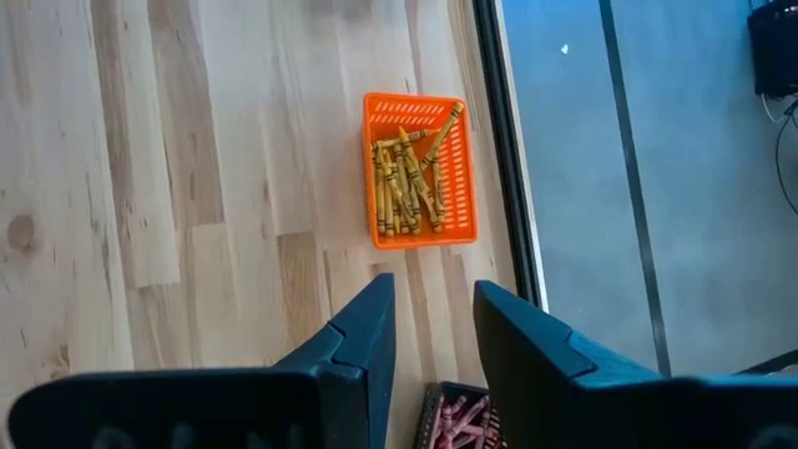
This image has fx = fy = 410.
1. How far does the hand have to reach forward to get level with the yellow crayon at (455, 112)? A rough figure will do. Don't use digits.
Thirty-four centimetres.
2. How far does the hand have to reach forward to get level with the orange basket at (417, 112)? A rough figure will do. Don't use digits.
Thirty-five centimetres.
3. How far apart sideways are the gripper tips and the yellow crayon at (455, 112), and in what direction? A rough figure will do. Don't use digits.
Right four centimetres.
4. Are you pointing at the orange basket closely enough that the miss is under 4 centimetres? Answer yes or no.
Yes.
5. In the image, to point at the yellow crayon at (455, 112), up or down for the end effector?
Up.
